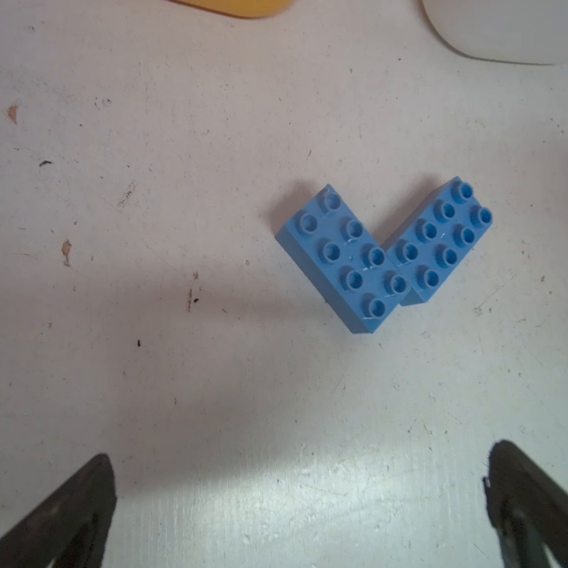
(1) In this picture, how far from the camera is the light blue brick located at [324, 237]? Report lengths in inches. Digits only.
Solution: 6.1
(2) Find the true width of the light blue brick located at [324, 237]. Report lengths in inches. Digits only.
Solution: 1.4
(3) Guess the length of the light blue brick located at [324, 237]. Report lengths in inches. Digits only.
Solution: 2.4
